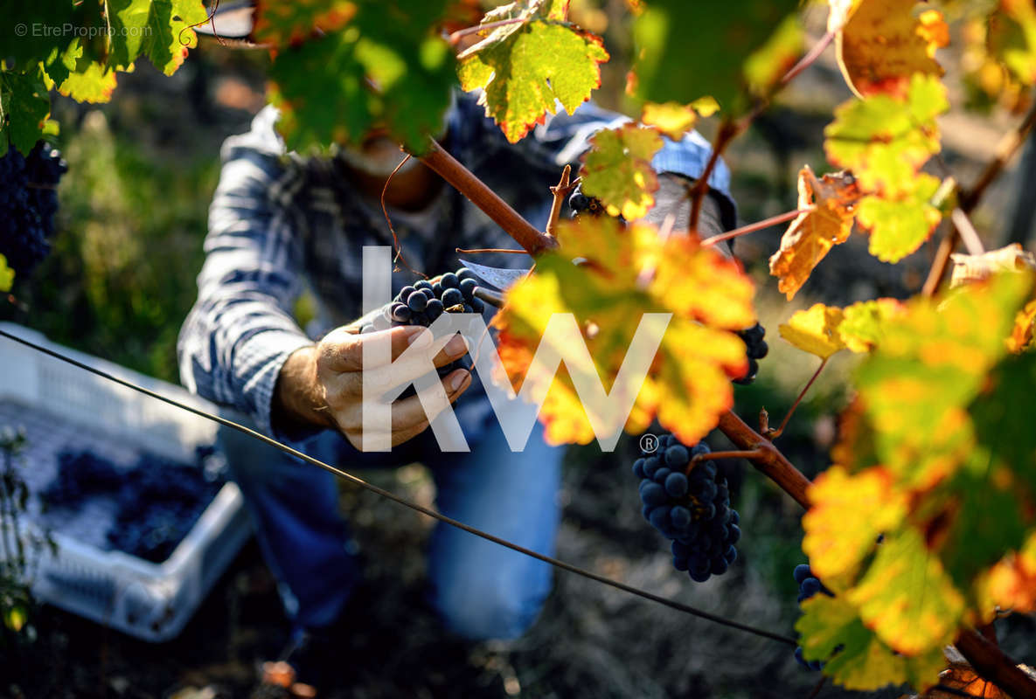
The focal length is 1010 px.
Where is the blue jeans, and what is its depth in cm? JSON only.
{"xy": [455, 554], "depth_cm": 164.3}
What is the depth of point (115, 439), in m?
1.868
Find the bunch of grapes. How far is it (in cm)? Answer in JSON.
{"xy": [689, 508], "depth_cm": 89.9}
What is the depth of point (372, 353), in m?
0.951
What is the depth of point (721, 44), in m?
0.660
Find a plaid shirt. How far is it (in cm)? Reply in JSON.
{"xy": [335, 227], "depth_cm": 154.0}
